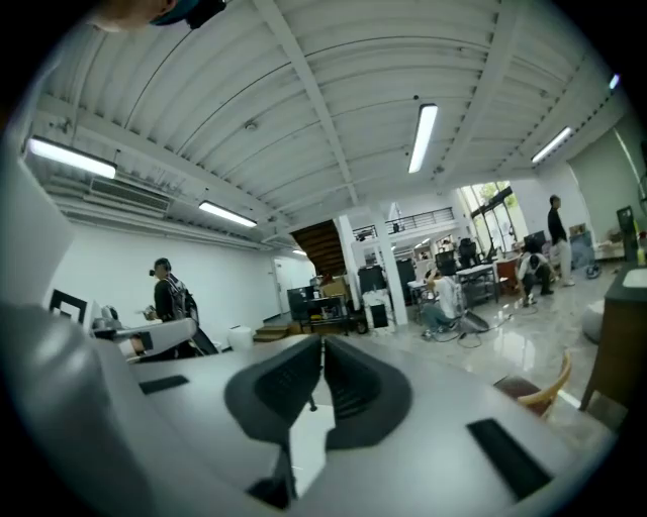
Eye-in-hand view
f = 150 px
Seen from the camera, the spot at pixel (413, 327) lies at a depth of 2.42 m.
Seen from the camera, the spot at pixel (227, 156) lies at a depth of 1.49 m.
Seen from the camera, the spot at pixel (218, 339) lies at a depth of 2.67 m.
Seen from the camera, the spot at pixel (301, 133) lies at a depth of 1.47 m.
